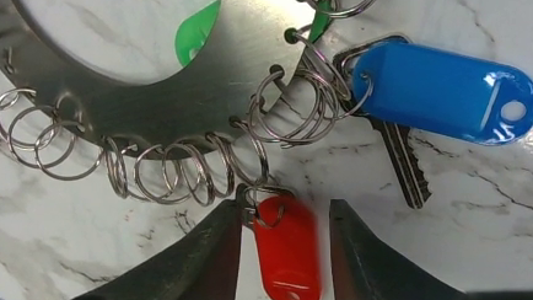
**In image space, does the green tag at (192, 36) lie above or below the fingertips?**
above

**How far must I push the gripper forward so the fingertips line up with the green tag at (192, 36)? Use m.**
roughly 0.036 m

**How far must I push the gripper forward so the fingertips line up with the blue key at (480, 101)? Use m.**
roughly 0.006 m

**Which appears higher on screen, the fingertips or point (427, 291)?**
the fingertips

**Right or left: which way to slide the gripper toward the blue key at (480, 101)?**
right

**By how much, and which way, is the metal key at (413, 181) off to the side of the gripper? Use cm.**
right: 3.9 cm

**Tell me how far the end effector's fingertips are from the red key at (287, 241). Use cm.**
roughly 2.0 cm

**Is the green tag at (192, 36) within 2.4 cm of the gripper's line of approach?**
no

